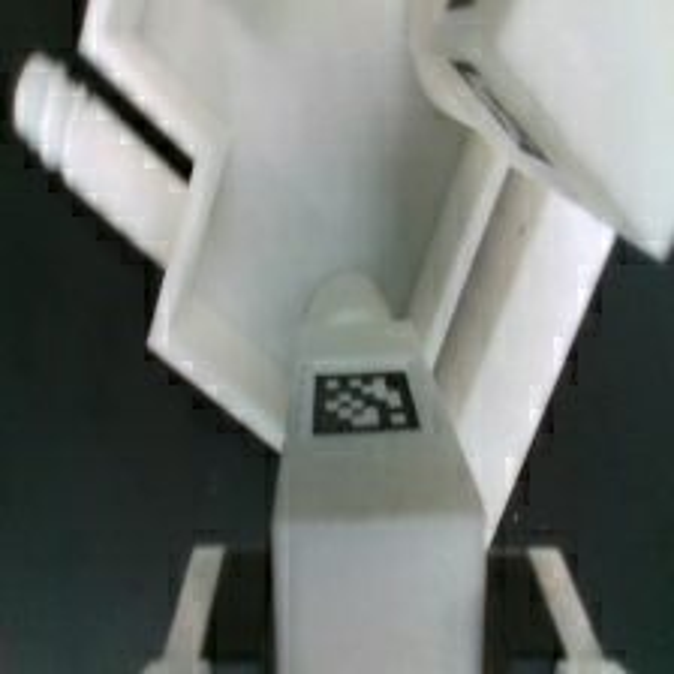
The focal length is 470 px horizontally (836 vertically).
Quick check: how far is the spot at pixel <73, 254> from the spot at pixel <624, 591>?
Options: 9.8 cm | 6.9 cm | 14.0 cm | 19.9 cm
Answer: 19.9 cm
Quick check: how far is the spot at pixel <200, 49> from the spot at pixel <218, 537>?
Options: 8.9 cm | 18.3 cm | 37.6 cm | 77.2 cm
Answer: 8.9 cm
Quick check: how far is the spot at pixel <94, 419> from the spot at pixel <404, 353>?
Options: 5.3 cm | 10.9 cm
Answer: 10.9 cm
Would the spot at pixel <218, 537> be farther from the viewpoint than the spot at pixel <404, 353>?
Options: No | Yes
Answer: Yes
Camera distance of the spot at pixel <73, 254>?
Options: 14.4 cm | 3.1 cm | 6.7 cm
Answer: 14.4 cm
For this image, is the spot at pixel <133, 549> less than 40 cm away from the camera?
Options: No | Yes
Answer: Yes
